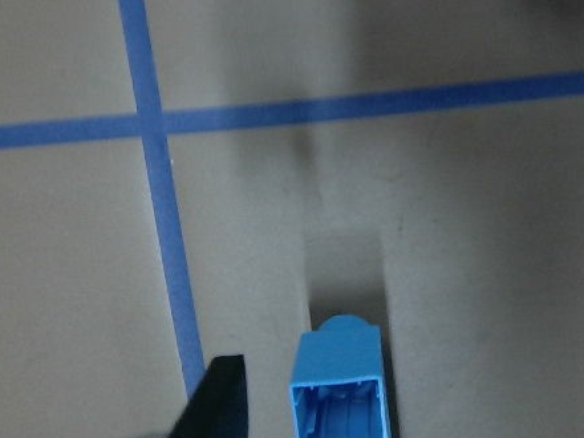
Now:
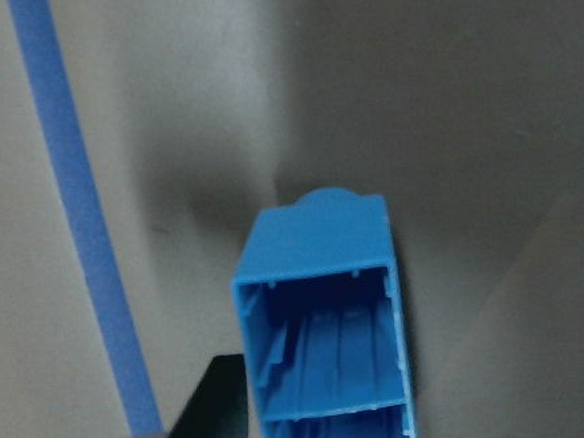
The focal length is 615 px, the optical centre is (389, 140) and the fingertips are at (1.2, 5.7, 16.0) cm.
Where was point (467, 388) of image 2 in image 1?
out of view
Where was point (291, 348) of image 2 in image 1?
[319, 422]
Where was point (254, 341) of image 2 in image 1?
[299, 419]
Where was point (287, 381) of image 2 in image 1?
out of view
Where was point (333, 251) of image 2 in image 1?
[344, 365]
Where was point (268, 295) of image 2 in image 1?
[308, 392]
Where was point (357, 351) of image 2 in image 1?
[359, 426]
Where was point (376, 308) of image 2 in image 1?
[371, 400]
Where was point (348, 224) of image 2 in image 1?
[355, 344]
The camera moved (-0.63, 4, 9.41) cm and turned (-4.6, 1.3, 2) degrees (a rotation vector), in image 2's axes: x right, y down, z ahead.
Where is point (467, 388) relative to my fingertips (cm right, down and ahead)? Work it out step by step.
Same point in image 1: out of view, so can't triangulate
Estimated depth ~ 19.1 cm
Right of the camera = (x - centre x) * depth / focal length = (467 - 389) * 19.1 / 615 = 2.4 cm
Down from the camera = (y - centre y) * depth / focal length = (388 - 140) * 19.1 / 615 = 7.7 cm
From the fingertips = (right, down, depth) - fingertips = (2.4, 7.7, 19.1) - (1.2, 5.7, 16.0) = (1.2, 2.0, 3.1) cm
Between the fingers? no
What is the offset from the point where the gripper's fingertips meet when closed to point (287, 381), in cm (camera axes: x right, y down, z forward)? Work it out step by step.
Same point in image 1: out of view, so can't triangulate
Estimated depth ~ 14.4 cm
Right of the camera = (x - centre x) * depth / focal length = (287 - 389) * 14.4 / 615 = -2.4 cm
Down from the camera = (y - centre y) * depth / focal length = (381 - 140) * 14.4 / 615 = 5.6 cm
From the fingertips = (right, down, depth) - fingertips = (-2.4, 5.6, 14.4) - (1.2, 5.7, 16.0) = (-3.6, -0.1, -1.6) cm
Between the fingers? maybe
